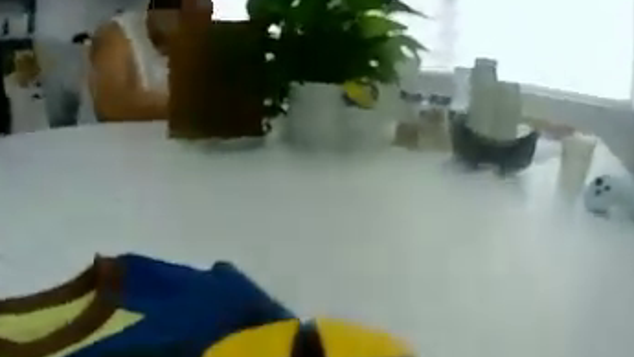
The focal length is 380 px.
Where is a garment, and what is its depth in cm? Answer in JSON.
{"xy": [135, 23], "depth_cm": 106.5}
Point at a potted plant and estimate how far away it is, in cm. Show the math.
Pixel: (339, 46)
Endpoints: (268, 72), (415, 42)
Size in the image = √((415 − 268)² + (72 − 42)²) = 150 px
Actual size ≈ 30.1 cm
Distance from the camera = focal length × actual size / size in the image = 380 × 30.1 / 150 = 76.3 cm
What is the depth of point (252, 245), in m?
0.337
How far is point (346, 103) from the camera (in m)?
0.730
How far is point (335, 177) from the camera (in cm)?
56.6
